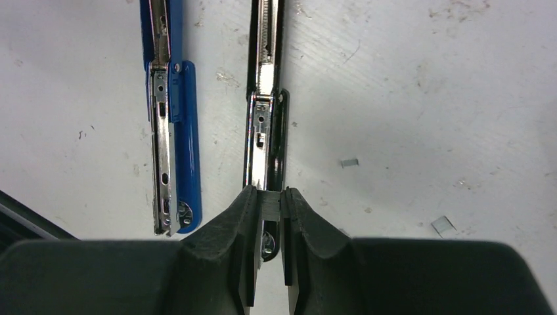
Between pixel (130,261) and pixel (265,289), the one closer to the camera is pixel (130,261).
The photo places pixel (226,180) at a depth of 252 millimeters.
Pixel (78,212) sits 288 millimeters from the camera.
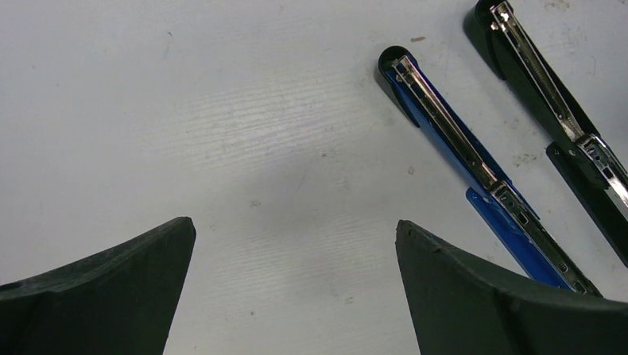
Between pixel (217,74) and pixel (559,305), the one closer to the camera is pixel (559,305).
The photo places pixel (82,242) at a depth of 285 millimeters.
Pixel (54,255) sits 284 millimeters from the camera.
